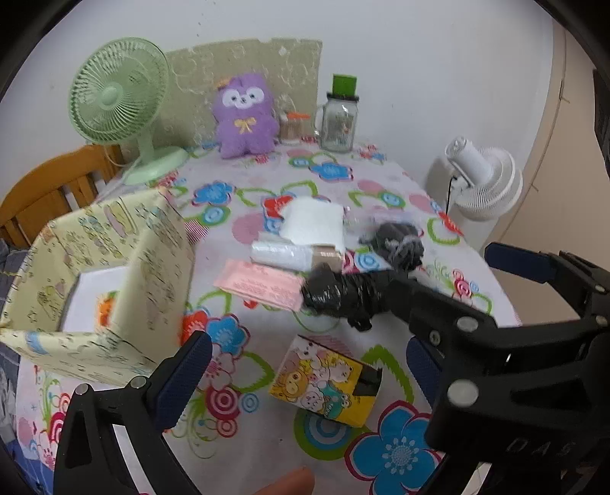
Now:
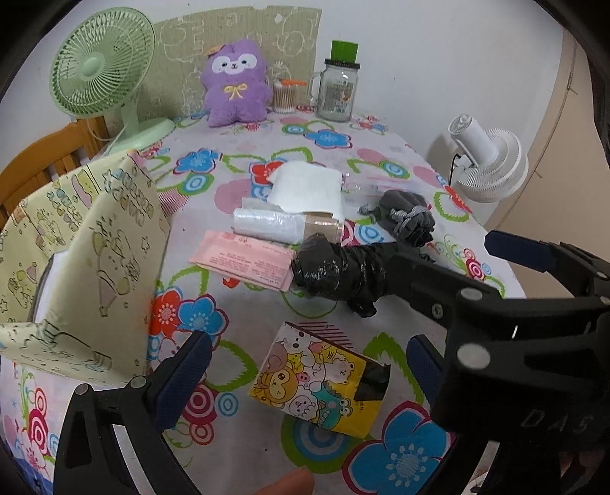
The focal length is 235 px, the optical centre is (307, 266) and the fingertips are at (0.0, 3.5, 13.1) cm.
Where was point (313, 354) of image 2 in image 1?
[319, 360]
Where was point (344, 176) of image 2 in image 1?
[345, 209]
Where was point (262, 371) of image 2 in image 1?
[280, 373]
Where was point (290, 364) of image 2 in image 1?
[302, 368]
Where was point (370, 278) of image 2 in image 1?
[366, 299]
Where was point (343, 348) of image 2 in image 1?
[344, 356]
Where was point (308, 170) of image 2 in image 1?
[314, 205]
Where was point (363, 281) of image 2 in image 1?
[361, 302]
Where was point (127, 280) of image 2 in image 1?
[166, 301]
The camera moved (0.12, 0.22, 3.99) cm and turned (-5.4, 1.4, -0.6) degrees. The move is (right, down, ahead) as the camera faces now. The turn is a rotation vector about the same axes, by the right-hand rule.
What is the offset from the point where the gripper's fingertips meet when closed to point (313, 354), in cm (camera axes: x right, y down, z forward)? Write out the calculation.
Same point in image 1: (319, 360)
Lens distortion: too large to triangulate
Depth by eye ≈ 13.2 cm
Right of the camera ≈ 0.3 cm
Down from the camera ≈ 5.2 cm
From the fingertips = (right, down, depth) - fingertips = (0.3, 5.2, 13.2) - (0.0, 3.5, 13.1) = (0.3, 1.7, 0.1) cm
Between the fingers? maybe
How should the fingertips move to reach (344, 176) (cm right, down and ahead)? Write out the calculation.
Same point in image 1: (345, 209)
Lens distortion: too large to triangulate
Depth by eye ≈ 25.7 cm
Right of the camera ≈ 4.2 cm
Down from the camera ≈ -10.4 cm
From the fingertips = (right, down, depth) - fingertips = (4.2, -10.4, 25.7) - (0.0, 3.5, 13.1) = (4.2, -13.9, 12.6) cm
Between the fingers? no
